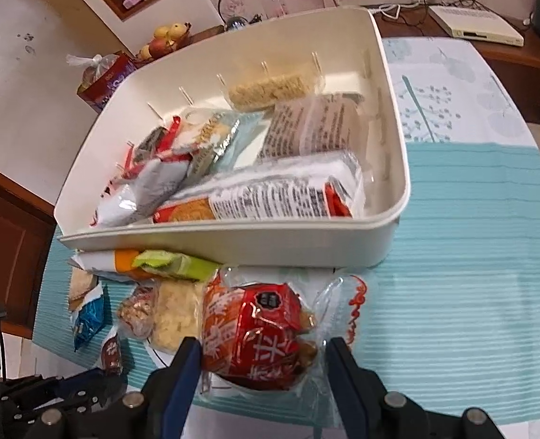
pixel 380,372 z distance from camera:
6.3 inches
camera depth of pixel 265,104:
11.2 inches
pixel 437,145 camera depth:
8.7 inches
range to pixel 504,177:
7.3 inches
